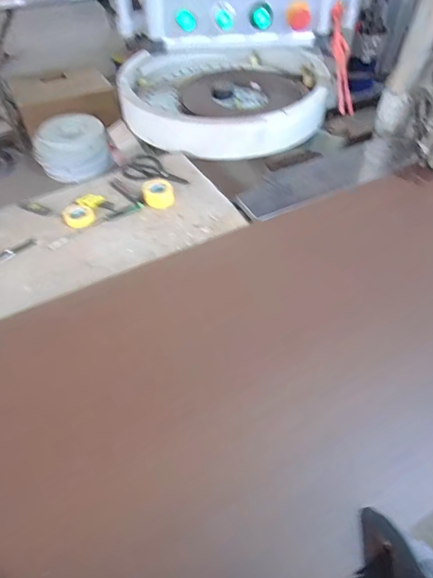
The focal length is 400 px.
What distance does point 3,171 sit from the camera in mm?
2533

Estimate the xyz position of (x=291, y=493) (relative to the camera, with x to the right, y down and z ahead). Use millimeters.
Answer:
(117, 320, 631)

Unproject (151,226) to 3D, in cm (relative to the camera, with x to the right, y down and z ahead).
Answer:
(-14.9, -14.3, 92.4)

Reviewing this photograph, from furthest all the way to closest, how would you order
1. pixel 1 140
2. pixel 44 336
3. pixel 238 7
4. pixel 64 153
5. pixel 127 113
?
pixel 1 140, pixel 64 153, pixel 127 113, pixel 238 7, pixel 44 336

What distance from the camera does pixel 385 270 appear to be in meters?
1.479

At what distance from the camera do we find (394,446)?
61.01 inches

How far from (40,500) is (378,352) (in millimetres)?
1366

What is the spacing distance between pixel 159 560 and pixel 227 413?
0.738 feet

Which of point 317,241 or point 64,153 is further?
point 64,153

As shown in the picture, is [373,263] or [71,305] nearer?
[71,305]

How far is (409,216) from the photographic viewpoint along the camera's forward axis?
4.430 feet

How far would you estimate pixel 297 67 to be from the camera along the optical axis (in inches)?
57.37

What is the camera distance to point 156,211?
0.943 meters

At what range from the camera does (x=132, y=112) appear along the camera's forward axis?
1.153 m

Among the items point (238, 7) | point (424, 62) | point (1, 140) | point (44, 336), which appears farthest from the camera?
point (1, 140)

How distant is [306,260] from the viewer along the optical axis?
1.542m

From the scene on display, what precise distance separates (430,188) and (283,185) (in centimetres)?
59.1

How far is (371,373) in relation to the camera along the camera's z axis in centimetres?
160.1

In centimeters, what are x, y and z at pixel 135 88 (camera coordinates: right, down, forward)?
(-26.8, -66.5, 133.6)

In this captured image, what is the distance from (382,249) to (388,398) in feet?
1.962

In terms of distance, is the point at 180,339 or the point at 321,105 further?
the point at 321,105

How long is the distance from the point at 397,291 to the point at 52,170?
2080 millimetres

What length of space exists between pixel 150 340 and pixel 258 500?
305mm
